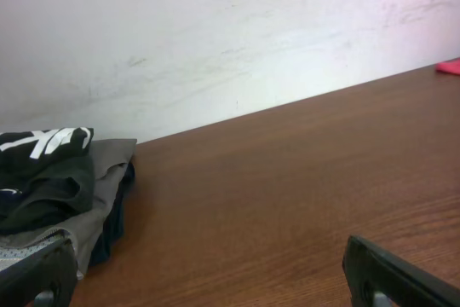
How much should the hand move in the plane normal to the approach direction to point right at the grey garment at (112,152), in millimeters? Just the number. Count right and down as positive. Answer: [-154, 113]
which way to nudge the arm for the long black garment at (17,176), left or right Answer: left
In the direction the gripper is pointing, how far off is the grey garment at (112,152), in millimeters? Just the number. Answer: 313
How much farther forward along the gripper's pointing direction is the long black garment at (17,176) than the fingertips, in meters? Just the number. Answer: 0.237
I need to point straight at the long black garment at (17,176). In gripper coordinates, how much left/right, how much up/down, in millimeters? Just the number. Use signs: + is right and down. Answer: [-254, 111]
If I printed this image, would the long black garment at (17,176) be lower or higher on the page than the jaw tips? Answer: higher
